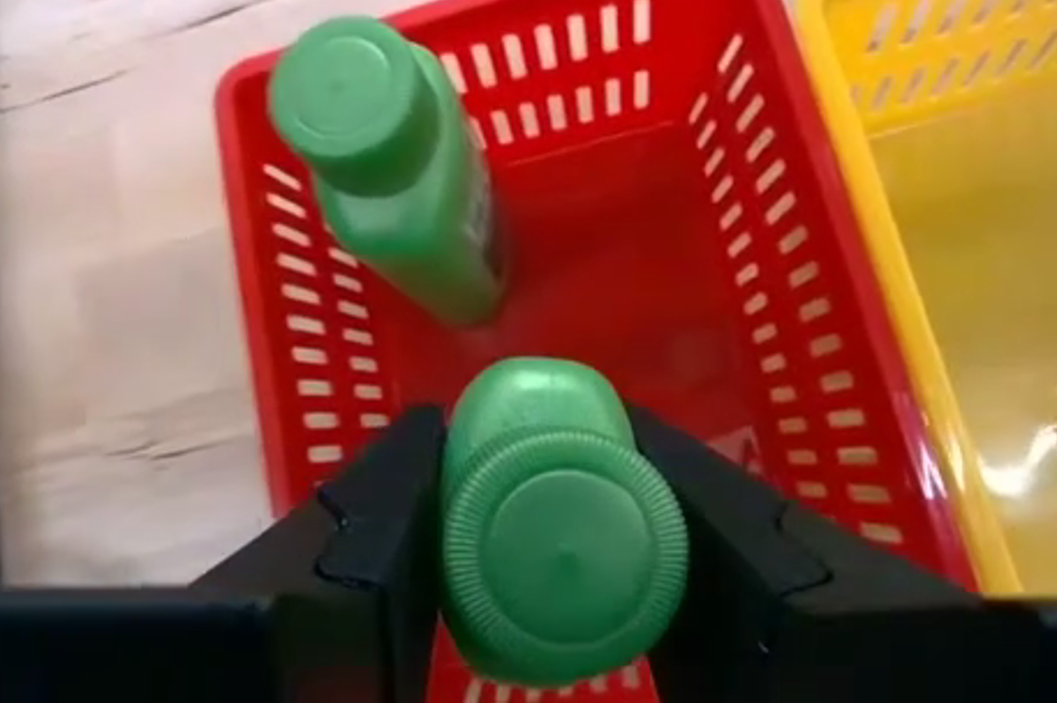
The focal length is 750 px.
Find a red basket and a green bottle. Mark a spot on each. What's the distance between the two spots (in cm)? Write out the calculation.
Red basket: pixel (690, 274), depth ≈ 18.7 cm
Green bottle: pixel (361, 95), depth ≈ 10.2 cm
Difference across the image ≈ 7.4 cm
Depth difference = 18.7 - 10.2 = 8.5 cm
Distance = √(difference across the image² + depth difference²) = √(7.4² + 8.5²) = 11.3 cm
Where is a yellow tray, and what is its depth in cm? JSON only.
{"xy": [993, 35], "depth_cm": 15.8}
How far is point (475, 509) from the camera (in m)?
0.067
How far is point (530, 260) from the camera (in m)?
0.195
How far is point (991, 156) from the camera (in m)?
0.175
